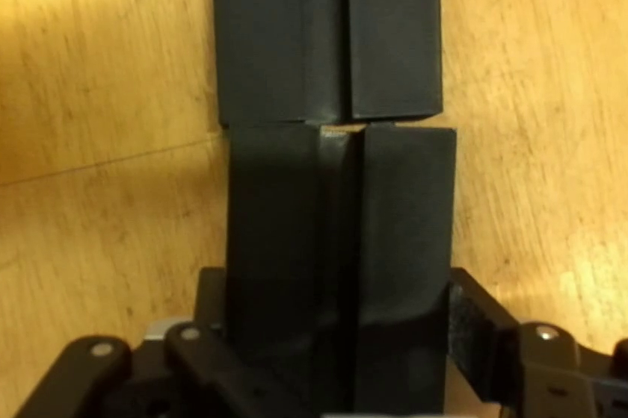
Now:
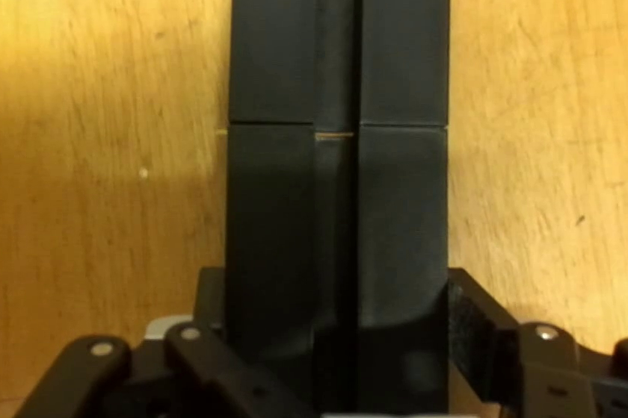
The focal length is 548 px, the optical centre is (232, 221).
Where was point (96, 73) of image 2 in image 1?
out of view
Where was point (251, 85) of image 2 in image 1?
moved
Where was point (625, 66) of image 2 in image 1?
out of view
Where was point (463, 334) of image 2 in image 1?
on the gripper
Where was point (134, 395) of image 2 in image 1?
on the gripper
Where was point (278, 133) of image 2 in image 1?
moved
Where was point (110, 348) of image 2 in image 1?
on the gripper
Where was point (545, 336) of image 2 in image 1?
on the gripper
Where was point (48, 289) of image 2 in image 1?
out of view
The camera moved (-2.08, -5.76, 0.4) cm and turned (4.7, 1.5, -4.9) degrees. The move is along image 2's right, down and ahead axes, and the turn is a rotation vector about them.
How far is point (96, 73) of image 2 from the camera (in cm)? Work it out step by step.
In image 1: out of view, so can't triangulate
Estimated depth ≈ 17.5 cm
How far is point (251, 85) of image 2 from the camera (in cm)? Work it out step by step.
In image 1: it moved, so can't triangulate
Estimated depth ≈ 14.4 cm
